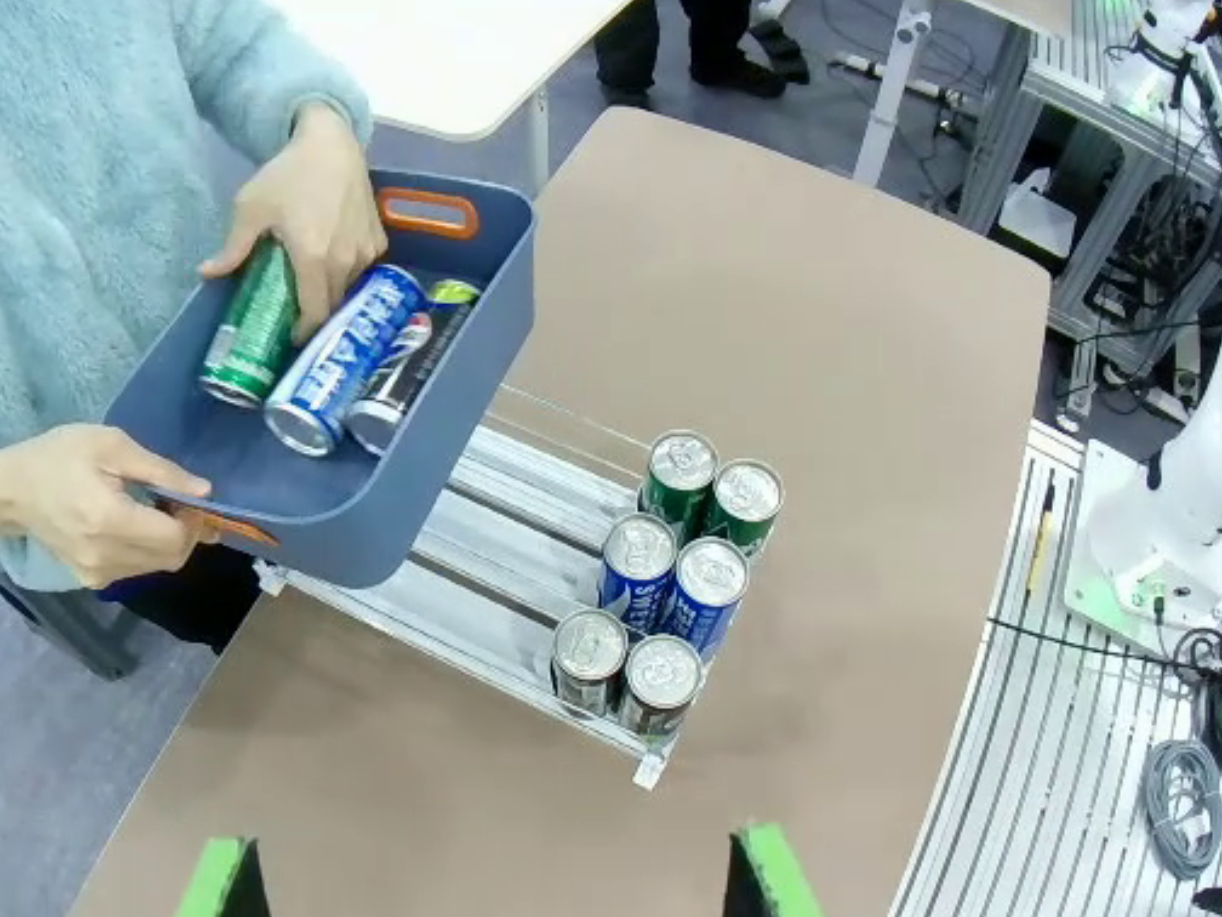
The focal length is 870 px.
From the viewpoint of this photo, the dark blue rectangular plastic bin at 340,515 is 452 millimetres away.
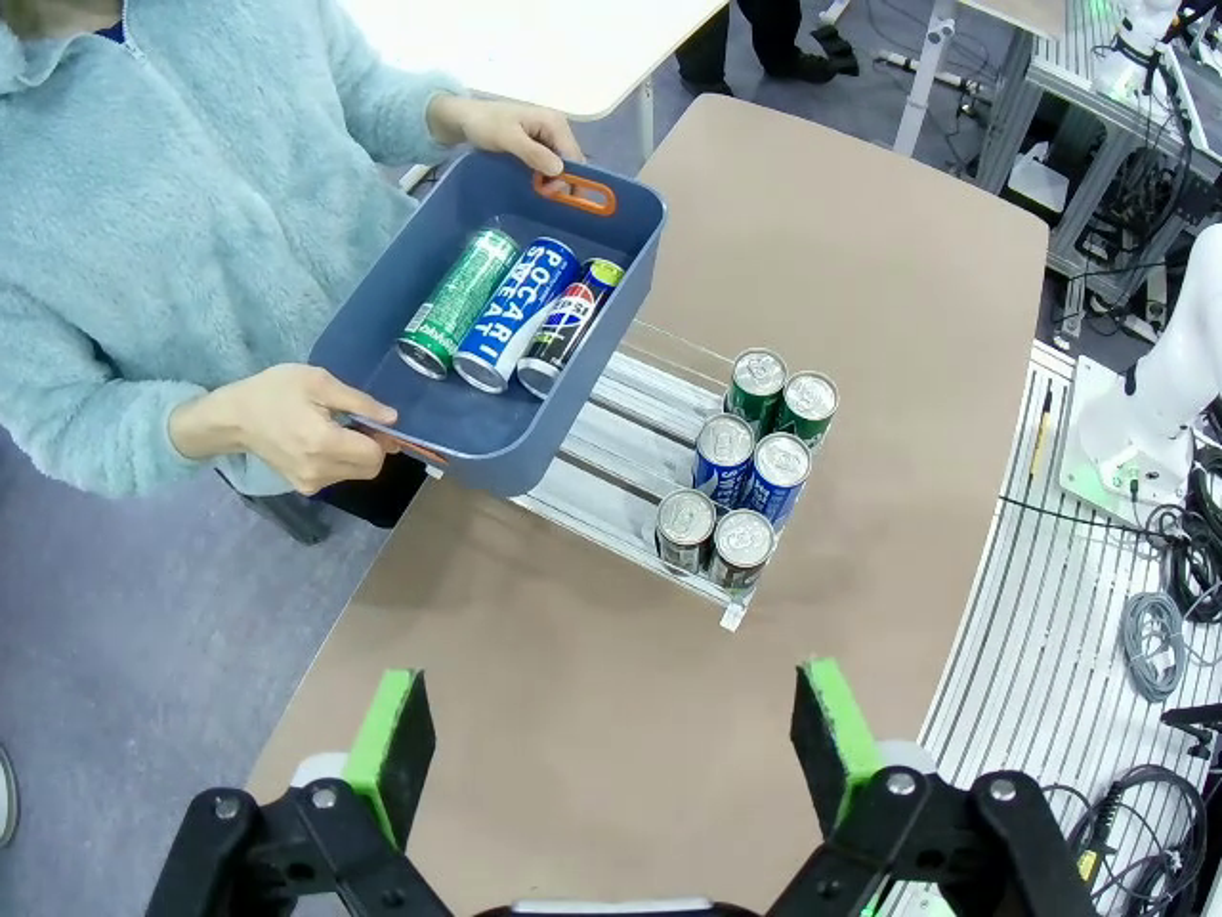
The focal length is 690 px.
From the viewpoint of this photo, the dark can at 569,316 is 564 millimetres away.
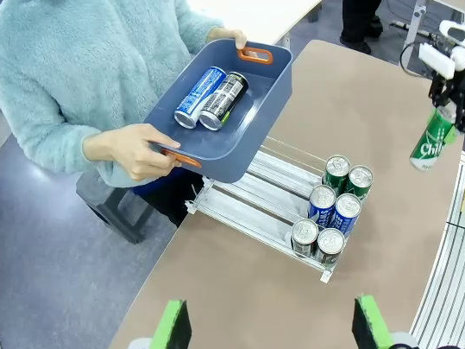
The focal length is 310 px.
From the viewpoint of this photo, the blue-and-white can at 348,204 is 586 millimetres away.
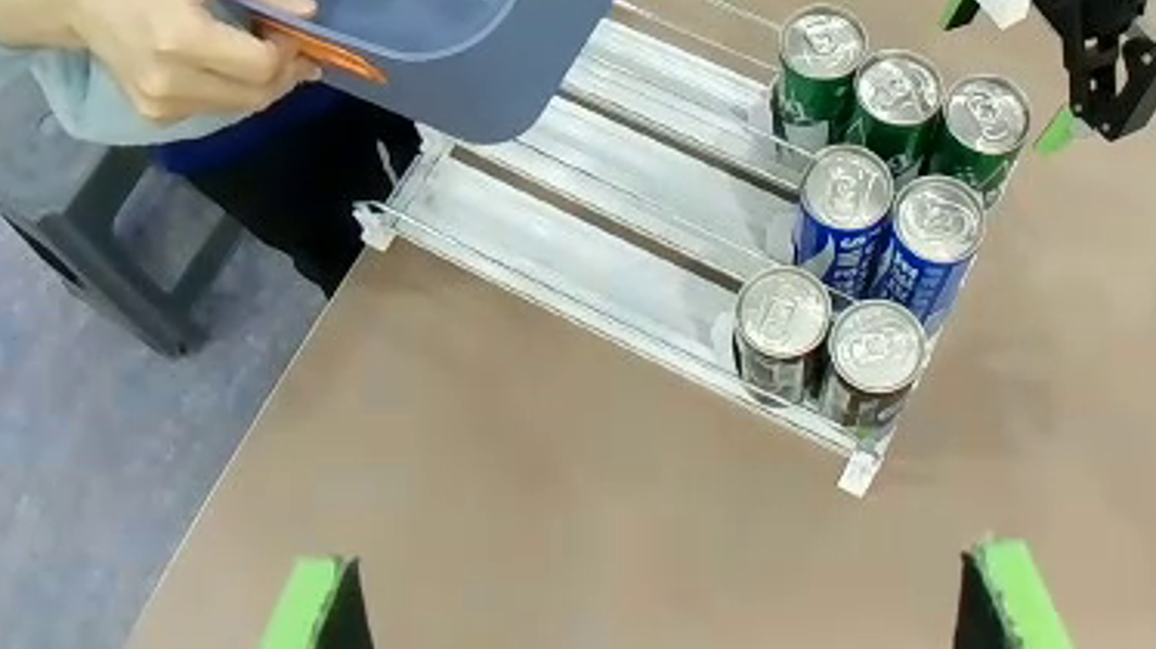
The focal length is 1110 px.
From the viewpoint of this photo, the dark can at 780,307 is 590 millimetres away.
